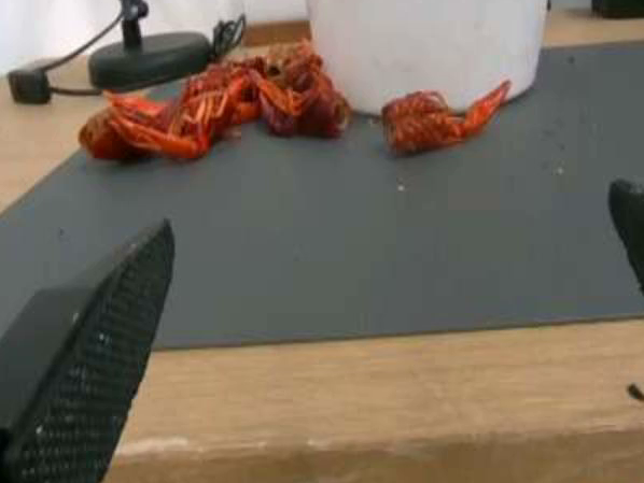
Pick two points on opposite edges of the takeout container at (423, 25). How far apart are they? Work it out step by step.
Actual size ≈ 17.8 cm
Edge pixels: (313, 35), (544, 16)
Apparent size = sqrt((544 - 313)^2 + (35 - 16)^2) = 232 px
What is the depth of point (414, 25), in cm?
36.2
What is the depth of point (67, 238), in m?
0.284
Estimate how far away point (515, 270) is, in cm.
22.1
